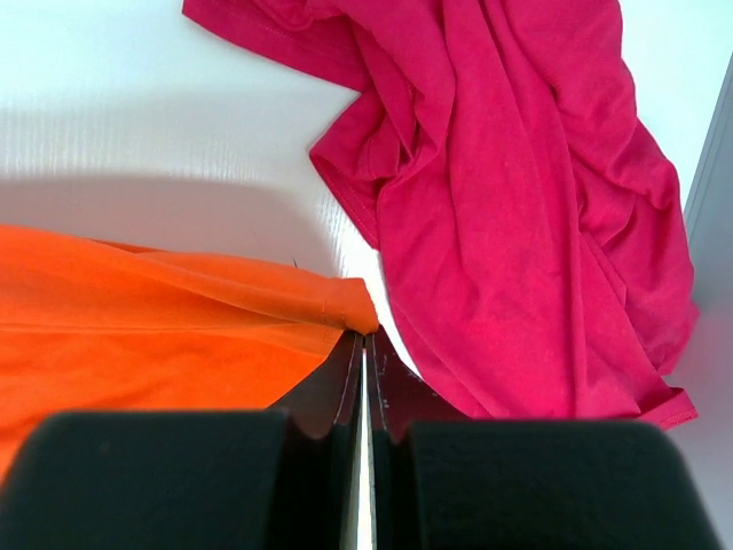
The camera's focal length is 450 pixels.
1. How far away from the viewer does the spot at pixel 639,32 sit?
Around 30.5 cm.
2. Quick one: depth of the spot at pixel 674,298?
Around 31.1 cm.
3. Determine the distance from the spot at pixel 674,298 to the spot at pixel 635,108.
Around 13.4 cm.
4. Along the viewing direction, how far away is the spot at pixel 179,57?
Around 26.0 cm.
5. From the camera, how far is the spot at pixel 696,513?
Around 2.9 cm.
